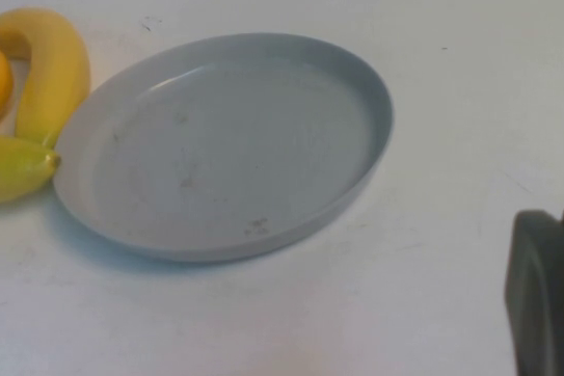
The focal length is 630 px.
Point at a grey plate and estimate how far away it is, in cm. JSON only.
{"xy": [222, 144], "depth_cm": 36.5}
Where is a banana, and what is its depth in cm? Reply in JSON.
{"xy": [52, 76], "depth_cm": 38.1}
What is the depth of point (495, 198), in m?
0.315
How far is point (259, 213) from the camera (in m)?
0.319
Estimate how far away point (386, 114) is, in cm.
36.3
